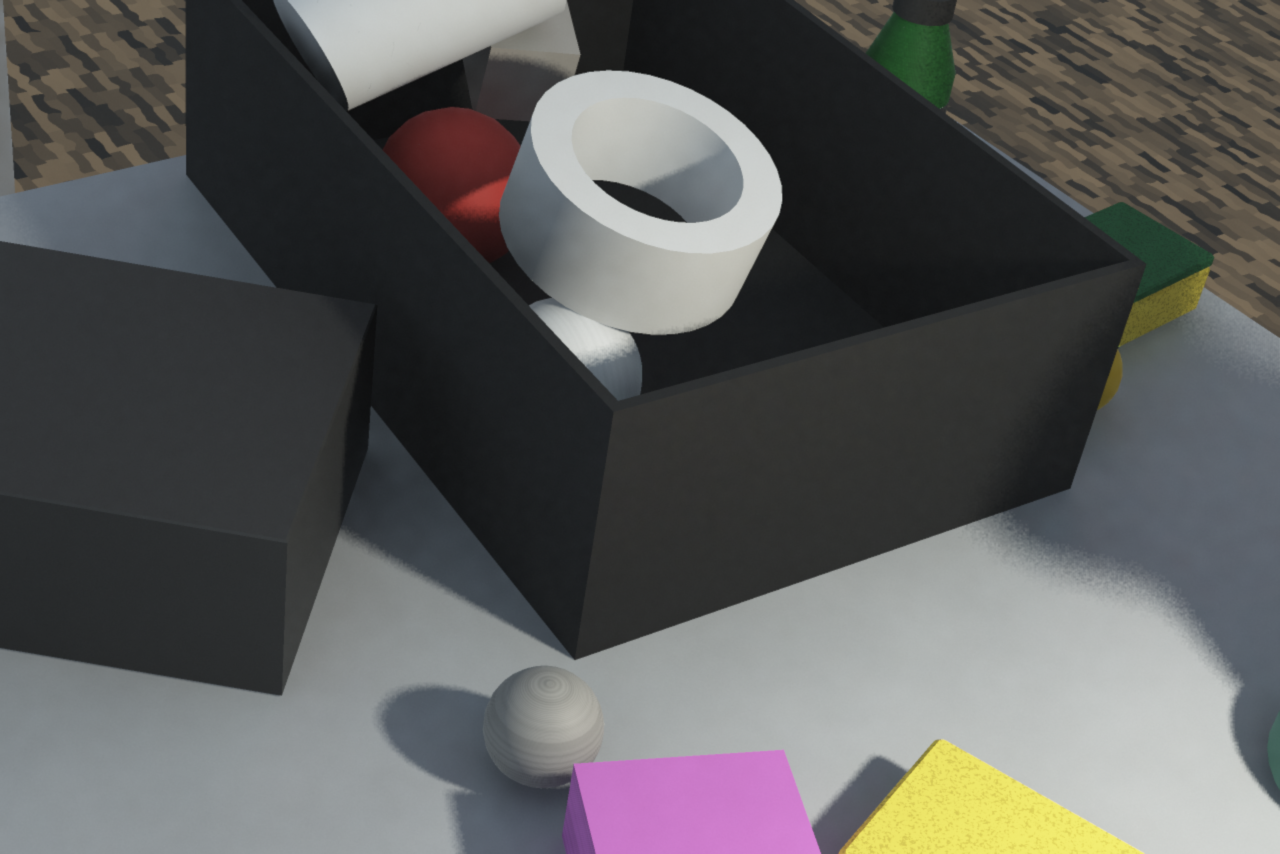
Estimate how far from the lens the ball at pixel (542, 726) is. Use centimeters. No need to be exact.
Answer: 69 cm
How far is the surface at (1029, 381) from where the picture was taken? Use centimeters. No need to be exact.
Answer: 83 cm
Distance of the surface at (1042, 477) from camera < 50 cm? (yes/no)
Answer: no
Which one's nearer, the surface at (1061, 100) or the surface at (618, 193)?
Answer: the surface at (618, 193)
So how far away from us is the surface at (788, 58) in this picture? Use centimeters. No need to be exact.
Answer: 99 cm
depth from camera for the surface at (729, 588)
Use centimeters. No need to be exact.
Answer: 80 cm
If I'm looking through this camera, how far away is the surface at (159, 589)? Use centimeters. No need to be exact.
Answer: 71 cm
